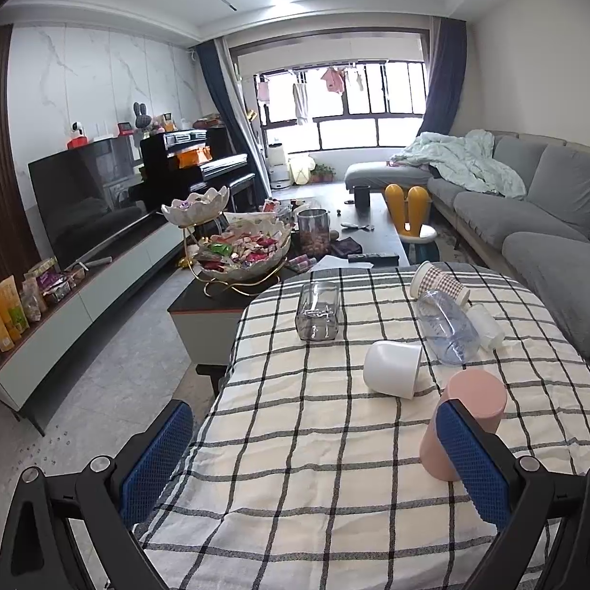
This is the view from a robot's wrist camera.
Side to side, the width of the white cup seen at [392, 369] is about 0.064 meters.
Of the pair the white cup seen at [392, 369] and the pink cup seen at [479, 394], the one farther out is the white cup.
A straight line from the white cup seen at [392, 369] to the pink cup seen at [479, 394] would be 0.121 meters long.
